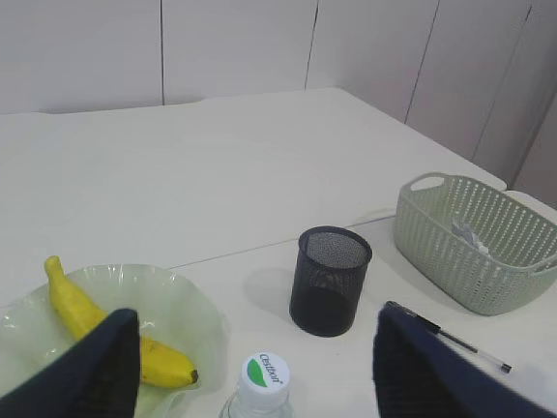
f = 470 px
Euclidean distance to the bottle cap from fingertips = 7.2 inches.
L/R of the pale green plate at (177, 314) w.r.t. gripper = Left.
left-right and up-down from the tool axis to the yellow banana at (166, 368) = Left: 3.2 inches, then down: 8.8 inches.
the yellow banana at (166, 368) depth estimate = 17.7 inches.
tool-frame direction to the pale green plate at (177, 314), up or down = Down.
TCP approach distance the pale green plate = 14.0 inches.
